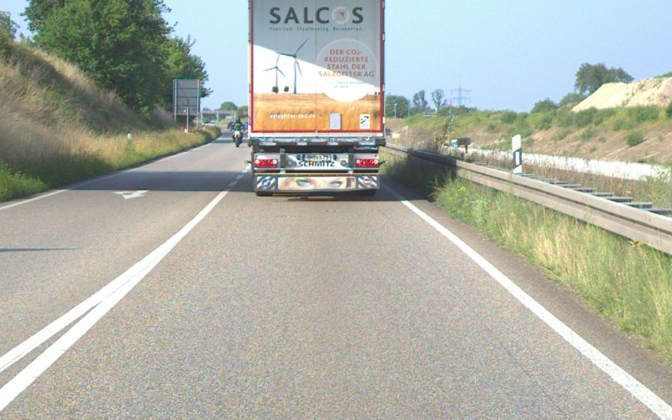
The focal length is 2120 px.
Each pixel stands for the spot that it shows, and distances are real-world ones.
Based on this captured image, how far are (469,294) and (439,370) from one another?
5.62 metres

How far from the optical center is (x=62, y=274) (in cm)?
2094

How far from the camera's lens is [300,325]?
16.1m

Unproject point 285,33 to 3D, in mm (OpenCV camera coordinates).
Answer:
(-918, -3181, 38486)

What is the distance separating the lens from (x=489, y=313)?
17.2 metres

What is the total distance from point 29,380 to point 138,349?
79.0 inches

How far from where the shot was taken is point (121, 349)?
1422cm

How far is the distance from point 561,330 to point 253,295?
375cm

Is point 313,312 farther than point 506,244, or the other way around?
point 506,244

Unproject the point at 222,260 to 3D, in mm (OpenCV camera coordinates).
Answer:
(-1247, 546, 23208)

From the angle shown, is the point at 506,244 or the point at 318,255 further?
the point at 506,244

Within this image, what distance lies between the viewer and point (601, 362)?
547 inches

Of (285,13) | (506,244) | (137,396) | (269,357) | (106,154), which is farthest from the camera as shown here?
(106,154)

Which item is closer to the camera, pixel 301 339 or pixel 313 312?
pixel 301 339

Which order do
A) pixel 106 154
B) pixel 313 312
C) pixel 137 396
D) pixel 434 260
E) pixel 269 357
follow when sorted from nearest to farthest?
1. pixel 137 396
2. pixel 269 357
3. pixel 313 312
4. pixel 434 260
5. pixel 106 154

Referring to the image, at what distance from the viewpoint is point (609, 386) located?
12.6 metres

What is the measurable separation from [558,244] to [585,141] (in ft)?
15.1

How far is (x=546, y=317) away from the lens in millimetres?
16944

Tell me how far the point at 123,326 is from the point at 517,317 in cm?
323

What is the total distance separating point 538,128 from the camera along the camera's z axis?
1188 inches

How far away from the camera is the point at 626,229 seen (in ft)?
65.6

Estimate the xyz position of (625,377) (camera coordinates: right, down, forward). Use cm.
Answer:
(178, 102, 1304)

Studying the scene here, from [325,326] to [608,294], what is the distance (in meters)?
2.86
